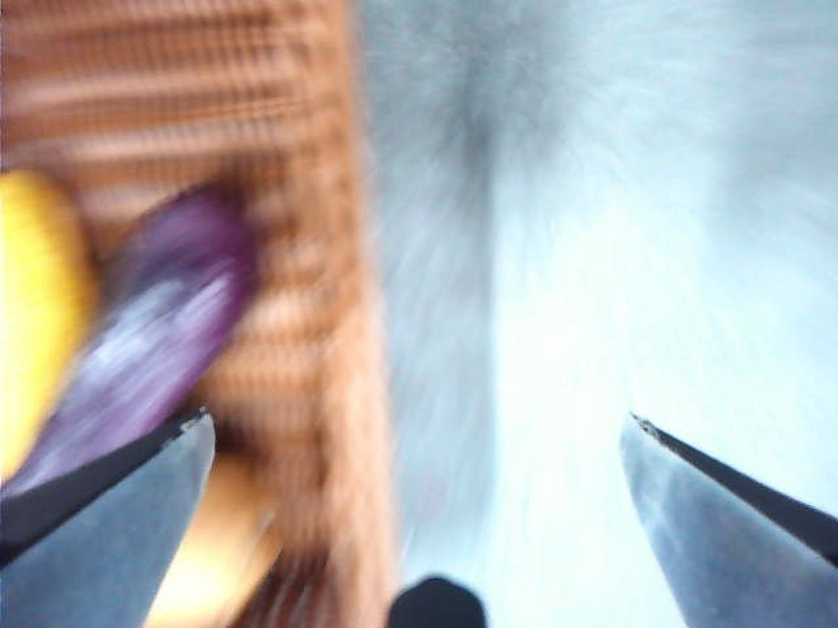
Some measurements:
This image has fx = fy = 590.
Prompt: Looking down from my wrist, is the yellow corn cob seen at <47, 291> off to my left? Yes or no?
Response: Yes.

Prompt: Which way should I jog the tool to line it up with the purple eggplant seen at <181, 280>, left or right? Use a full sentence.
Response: Compared with the jaws, the purple eggplant seen at <181, 280> is off to the left.

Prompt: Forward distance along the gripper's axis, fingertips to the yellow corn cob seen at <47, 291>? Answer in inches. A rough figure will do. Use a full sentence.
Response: The fingertips would draw level with the yellow corn cob seen at <47, 291> after a forward move of 3 inches.

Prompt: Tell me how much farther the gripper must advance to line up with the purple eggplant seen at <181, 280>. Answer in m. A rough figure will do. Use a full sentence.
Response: Projected onto the approach axis, the distance from the fingertips to the purple eggplant seen at <181, 280> comes to 0.04 metres.

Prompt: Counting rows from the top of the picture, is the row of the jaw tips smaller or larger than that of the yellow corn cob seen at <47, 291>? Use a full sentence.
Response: The row number is larger for the jaw tips.

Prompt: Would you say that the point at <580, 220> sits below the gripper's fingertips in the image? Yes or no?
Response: No.

